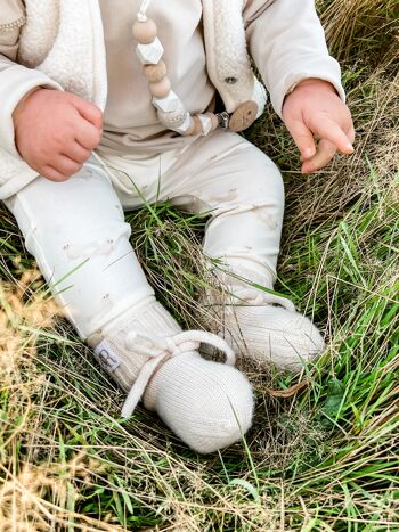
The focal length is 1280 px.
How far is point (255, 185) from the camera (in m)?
0.894
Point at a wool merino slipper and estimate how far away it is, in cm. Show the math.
Location: (176, 376)
Edges: (111, 322), (244, 433)
Apparent size = √((244 − 111)² + (433 − 322)²) = 173 px
Physical size ≈ 10.6 cm
Depth = focal length × physical size ÷ apparent size = 1280 × 10.6 ÷ 173 = 78.4 cm
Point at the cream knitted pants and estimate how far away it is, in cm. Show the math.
Location: (102, 230)
Edges: (31, 251), (282, 182)
Apparent size = √((282 − 31)² + (251 − 182)²) = 260 px
Physical size ≈ 17.5 cm
Depth = focal length × physical size ÷ apparent size = 1280 × 17.5 ÷ 260 = 86.2 cm
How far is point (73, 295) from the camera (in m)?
0.805
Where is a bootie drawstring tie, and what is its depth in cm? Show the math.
Location: (165, 353)
Edges: (122, 408), (211, 333)
Apparent size = √((211 − 122)² + (408 − 333)²) = 116 px
Physical size ≈ 7.2 cm
Depth = focal length × physical size ÷ apparent size = 1280 × 7.2 ÷ 116 = 79.4 cm
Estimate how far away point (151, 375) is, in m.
0.787
